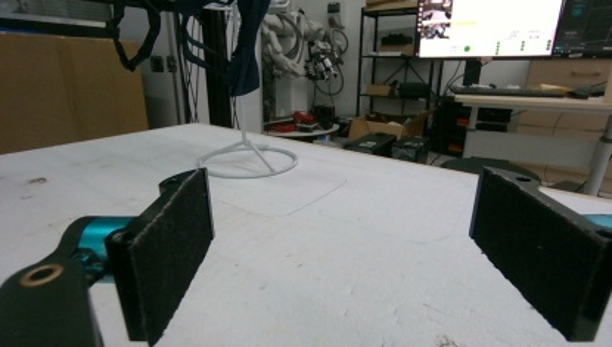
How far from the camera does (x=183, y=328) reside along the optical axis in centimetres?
17.3

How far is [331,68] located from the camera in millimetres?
3070

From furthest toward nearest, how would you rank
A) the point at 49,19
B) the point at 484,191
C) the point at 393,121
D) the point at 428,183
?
1. the point at 393,121
2. the point at 49,19
3. the point at 428,183
4. the point at 484,191

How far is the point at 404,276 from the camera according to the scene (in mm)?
215

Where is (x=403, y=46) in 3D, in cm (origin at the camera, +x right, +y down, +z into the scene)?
(88.5, -115.5, 289.6)

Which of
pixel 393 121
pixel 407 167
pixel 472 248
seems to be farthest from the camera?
pixel 393 121

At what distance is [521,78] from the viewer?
2564 millimetres

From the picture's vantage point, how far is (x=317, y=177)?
39.4cm

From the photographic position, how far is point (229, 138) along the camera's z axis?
0.595m

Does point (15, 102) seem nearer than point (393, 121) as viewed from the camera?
Yes

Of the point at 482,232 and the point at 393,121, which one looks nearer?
the point at 482,232

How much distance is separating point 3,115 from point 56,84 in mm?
265

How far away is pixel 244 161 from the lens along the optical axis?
0.459 meters

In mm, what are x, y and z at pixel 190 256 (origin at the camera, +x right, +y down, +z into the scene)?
(-30, 22, 85)

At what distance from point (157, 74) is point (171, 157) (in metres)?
2.038

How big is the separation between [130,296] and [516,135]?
194.5 centimetres

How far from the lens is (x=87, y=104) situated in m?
1.760

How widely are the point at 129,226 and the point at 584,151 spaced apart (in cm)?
202.4

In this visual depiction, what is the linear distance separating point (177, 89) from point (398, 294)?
225.3cm

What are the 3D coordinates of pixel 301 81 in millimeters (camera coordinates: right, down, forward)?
(-45, -916, 3207)

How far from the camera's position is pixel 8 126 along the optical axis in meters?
1.548

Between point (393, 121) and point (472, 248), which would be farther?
point (393, 121)

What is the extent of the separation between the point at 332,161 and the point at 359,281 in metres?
0.264
